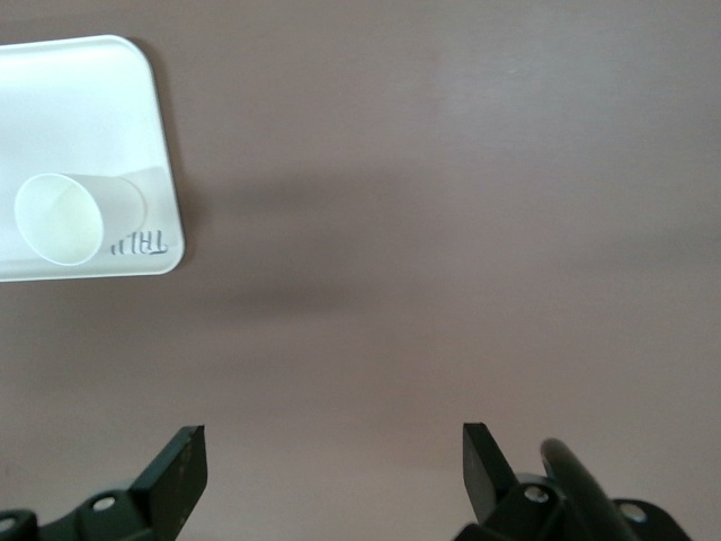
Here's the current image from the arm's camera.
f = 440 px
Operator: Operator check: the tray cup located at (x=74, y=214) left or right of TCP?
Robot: left
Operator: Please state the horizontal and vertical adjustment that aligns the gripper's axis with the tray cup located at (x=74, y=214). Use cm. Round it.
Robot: 27 centimetres left and 9 centimetres up
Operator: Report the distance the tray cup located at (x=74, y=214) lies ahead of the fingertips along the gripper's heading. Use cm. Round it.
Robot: about 28 centimetres
